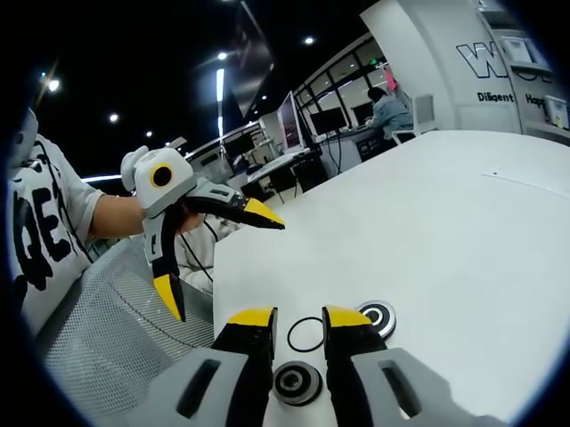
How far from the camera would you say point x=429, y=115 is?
The camera is 130.9 cm from point x=429, y=115.
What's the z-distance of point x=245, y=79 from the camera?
Point x=245, y=79 sits about 64.5 cm away.
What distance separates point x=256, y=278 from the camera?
Point x=256, y=278 sits about 29.7 cm away.
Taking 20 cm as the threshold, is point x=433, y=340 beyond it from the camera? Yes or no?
No
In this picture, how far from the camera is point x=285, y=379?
About 11.4 cm.
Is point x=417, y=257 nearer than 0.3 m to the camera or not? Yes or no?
Yes
